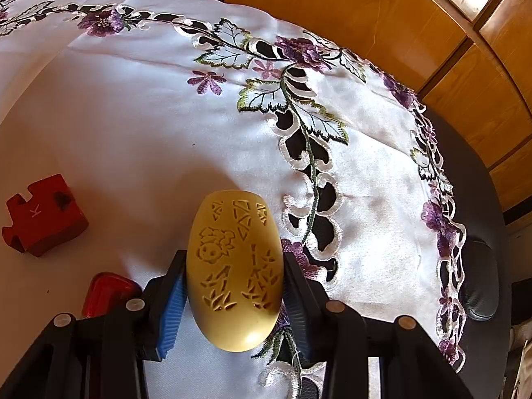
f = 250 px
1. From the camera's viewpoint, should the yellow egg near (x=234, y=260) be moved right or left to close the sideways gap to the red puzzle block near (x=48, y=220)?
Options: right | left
left
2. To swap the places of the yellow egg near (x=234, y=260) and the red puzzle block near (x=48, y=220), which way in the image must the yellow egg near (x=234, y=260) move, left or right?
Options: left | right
left
